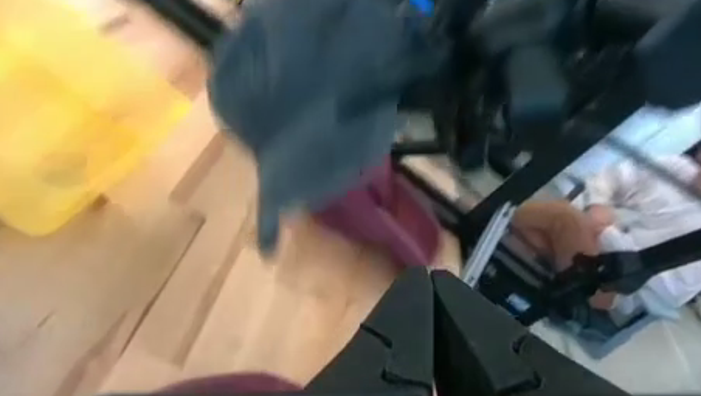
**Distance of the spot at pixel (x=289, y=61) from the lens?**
About 31.7 cm.

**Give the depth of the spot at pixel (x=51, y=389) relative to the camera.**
About 34.5 cm.

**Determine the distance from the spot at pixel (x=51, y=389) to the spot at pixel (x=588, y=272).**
About 71.9 cm.

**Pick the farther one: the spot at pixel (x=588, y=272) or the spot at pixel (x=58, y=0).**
The spot at pixel (x=588, y=272).

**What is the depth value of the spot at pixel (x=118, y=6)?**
About 69.4 cm.

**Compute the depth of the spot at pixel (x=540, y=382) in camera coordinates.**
About 5.9 cm.

